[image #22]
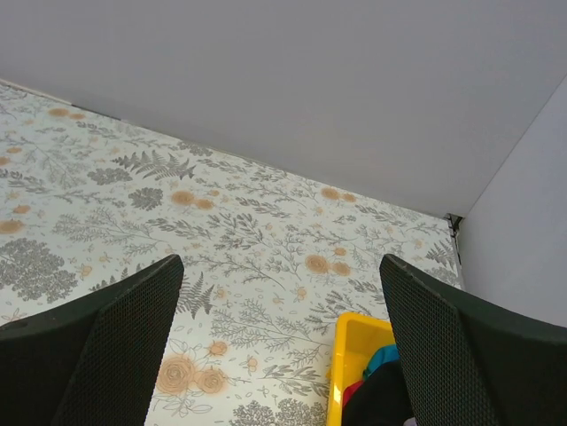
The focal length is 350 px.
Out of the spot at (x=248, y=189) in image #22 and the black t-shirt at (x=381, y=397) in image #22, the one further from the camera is the spot at (x=248, y=189) in image #22.
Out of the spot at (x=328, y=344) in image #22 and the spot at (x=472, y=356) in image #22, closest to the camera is the spot at (x=472, y=356) in image #22.
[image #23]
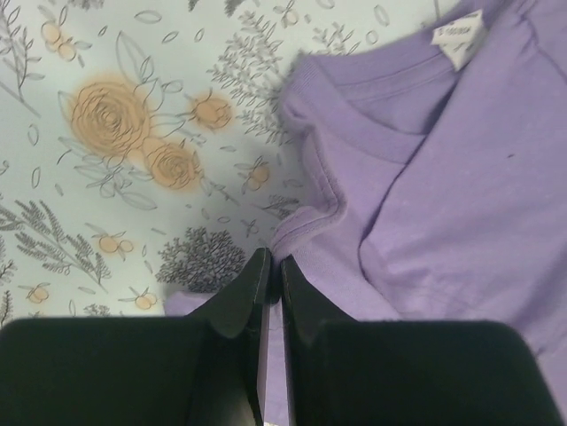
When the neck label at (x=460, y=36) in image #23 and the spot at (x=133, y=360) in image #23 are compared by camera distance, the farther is the neck label at (x=460, y=36) in image #23.
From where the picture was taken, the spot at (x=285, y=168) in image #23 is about 21 cm away.
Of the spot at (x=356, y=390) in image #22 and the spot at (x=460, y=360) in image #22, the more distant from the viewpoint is the spot at (x=356, y=390) in image #22.
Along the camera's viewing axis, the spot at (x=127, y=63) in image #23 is 18 cm out.
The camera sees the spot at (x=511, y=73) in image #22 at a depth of 57 cm.
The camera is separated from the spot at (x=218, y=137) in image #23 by 20 cm.
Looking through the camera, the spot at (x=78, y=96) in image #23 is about 19 cm away.
